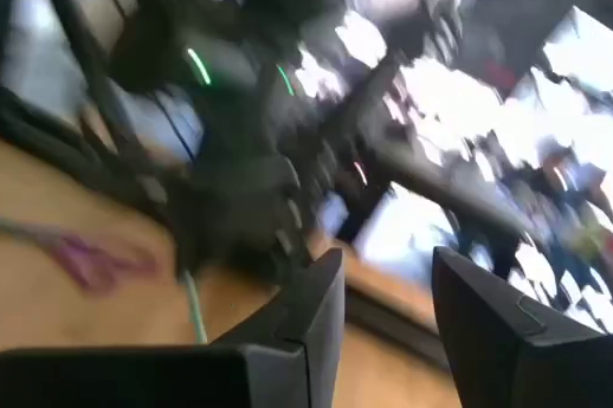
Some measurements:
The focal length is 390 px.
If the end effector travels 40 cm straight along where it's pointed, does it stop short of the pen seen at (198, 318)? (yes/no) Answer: No
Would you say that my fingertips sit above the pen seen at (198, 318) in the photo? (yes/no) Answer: Yes
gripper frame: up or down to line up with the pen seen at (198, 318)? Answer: Down
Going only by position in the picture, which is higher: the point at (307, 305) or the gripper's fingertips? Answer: The gripper's fingertips
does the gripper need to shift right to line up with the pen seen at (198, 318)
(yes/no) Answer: No
